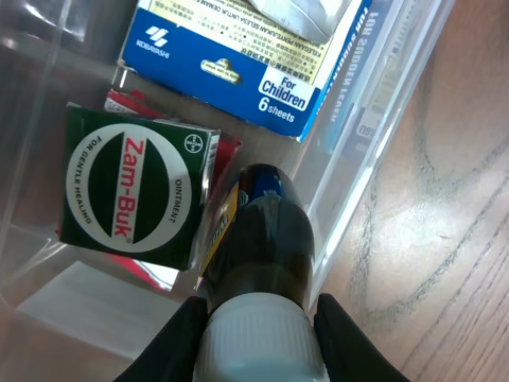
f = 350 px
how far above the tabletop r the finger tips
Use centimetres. The tips are 12.3 centimetres up.
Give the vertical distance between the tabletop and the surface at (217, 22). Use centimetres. It's 3.5 centimetres up.
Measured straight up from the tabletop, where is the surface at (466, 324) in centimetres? Its height is 0.0 centimetres.
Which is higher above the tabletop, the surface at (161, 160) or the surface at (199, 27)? The surface at (161, 160) is higher.
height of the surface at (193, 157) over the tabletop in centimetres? It's 7.0 centimetres up.
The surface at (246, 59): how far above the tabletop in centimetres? It's 3.4 centimetres up.
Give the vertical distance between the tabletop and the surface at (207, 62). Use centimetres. Its height is 3.4 centimetres.
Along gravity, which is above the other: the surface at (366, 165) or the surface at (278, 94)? It's the surface at (278, 94).
